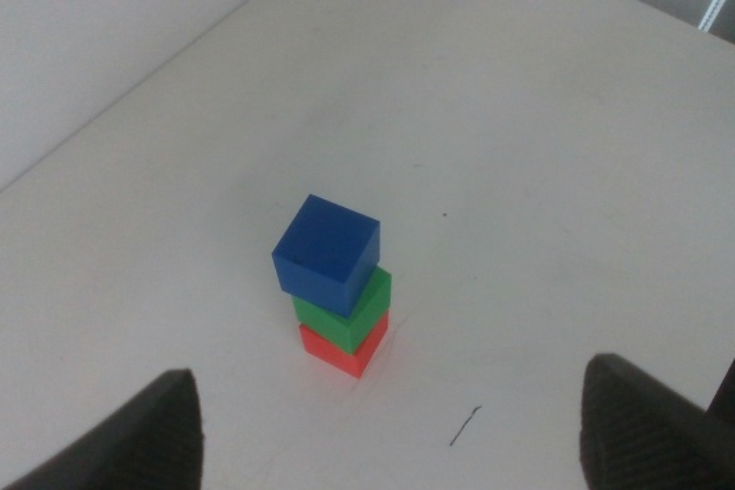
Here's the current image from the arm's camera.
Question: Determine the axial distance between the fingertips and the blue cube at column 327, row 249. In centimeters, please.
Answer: 26.0 cm

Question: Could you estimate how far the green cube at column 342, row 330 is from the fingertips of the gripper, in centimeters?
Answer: 30.9 cm

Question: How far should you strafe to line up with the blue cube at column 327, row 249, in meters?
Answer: 0.033 m left

